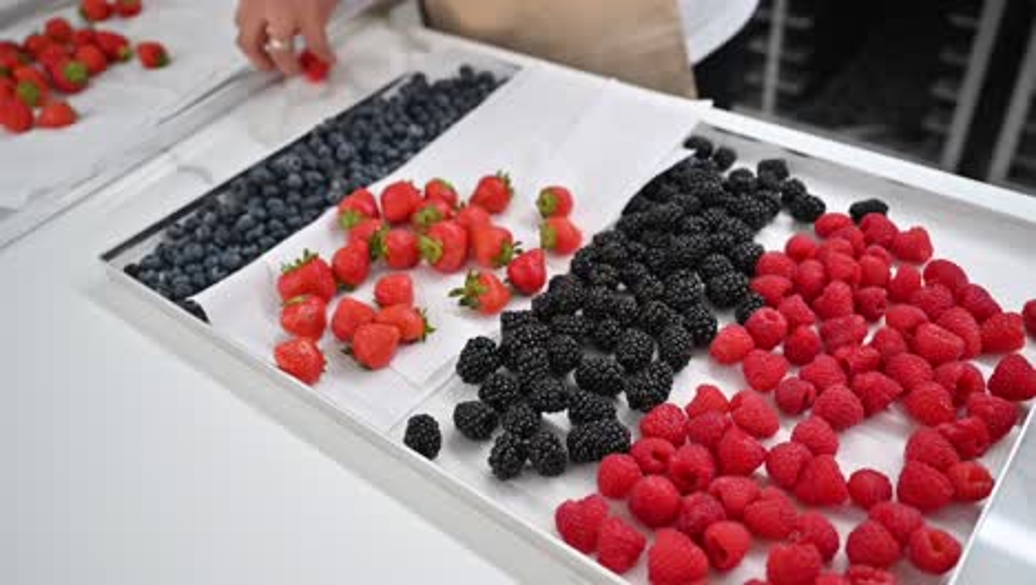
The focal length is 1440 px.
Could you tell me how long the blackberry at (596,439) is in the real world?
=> 27 millimetres
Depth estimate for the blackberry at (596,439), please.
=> 649 millimetres
